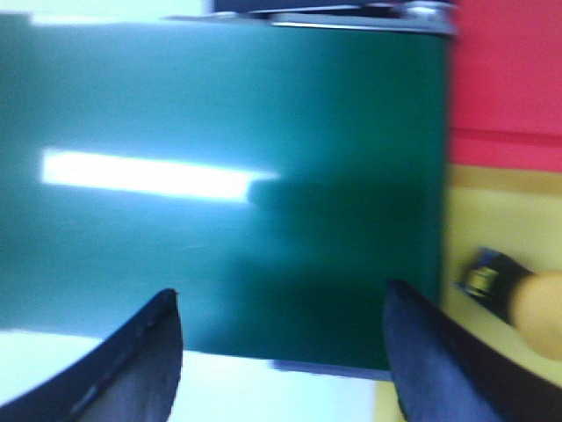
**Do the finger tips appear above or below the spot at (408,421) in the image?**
above

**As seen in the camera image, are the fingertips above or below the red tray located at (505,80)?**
below

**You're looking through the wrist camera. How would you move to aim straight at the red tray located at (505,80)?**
13 centimeters to the right, 5 centimeters up

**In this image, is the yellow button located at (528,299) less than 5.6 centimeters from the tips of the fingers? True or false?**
false

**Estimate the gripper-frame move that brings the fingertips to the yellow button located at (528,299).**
10 centimeters to the right, 3 centimeters down, 6 centimeters forward

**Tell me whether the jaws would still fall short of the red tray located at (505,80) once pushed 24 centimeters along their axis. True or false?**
false

